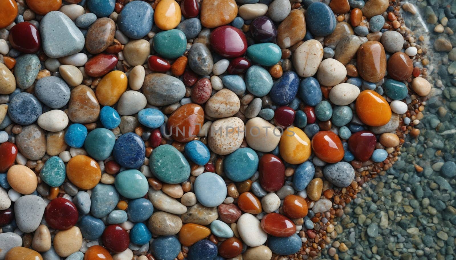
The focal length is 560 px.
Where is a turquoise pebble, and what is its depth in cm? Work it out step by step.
Pixel: (169, 165)
Opposite edges: (152, 150), (186, 179)
Apparent span = √((186 − 152)² + (179 − 150)²) = 45 px
Physical span ≈ 3.7 cm
Distance = focal length × physical span / apparent span = 560 × 3.7 / 45 = 46.0 cm
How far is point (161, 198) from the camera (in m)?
0.478
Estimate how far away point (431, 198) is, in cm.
48.8
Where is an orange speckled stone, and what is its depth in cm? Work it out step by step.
Pixel: (371, 61)
Opposite edges: (370, 40), (373, 82)
Apparent span = √((373 − 370)² + (82 − 40)²) = 42 px
Physical span ≈ 3.6 cm
Distance = focal length × physical span / apparent span = 560 × 3.6 / 42 = 48.0 cm
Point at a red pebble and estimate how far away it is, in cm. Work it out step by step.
Pixel: (271, 172)
Opposite edges: (269, 153), (273, 191)
Apparent span = √((273 − 269)² + (191 − 153)²) = 38 px
Physical span ≈ 3.2 cm
Distance = focal length × physical span / apparent span = 560 × 3.2 / 38 = 47.2 cm
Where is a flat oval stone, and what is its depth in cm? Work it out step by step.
Pixel: (60, 35)
Opposite edges: (45, 15), (74, 53)
Apparent span = √((74 − 45)² + (53 − 15)²) = 48 px
Physical span ≈ 4.0 cm
Distance = focal length × physical span / apparent span = 560 × 4.0 / 48 = 46.7 cm
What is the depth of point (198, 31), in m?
0.484
